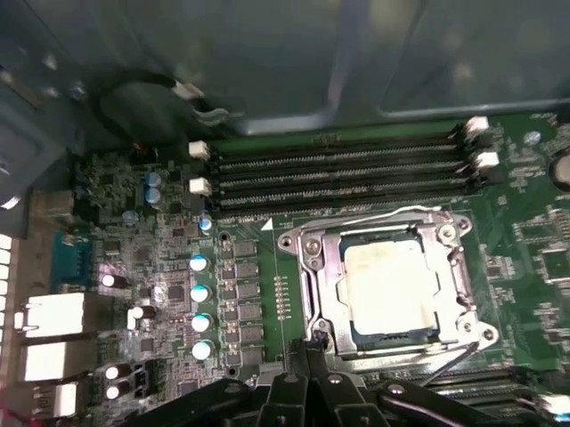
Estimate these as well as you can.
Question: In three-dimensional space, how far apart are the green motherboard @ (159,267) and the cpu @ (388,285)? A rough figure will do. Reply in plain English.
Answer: Straight-line distance, the green motherboard @ (159,267) to the cpu @ (388,285): 116 mm.

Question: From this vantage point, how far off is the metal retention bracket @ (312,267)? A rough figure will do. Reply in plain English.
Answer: The distance between the lens and the metal retention bracket @ (312,267) is 179 mm.

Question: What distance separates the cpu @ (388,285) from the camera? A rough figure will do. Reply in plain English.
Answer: The picture puts the cpu @ (388,285) at a depth of 172 mm.

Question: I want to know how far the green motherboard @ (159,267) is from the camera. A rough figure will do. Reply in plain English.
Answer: The z-distance from the camera to the green motherboard @ (159,267) is 183 mm.

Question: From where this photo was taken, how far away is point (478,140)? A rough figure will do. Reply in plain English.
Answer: In camera coordinates, point (478,140) has a depth of 182 mm.

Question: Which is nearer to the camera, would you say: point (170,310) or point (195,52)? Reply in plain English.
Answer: In this photo, of point (170,310) and point (195,52), the one closer to the camera is point (195,52).

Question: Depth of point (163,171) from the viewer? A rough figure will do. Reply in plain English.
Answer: The z-distance from the camera to point (163,171) is 197 mm.

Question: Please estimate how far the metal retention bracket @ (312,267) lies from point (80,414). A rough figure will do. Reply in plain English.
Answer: The segment joining the metal retention bracket @ (312,267) and point (80,414) has a length of 125 mm.

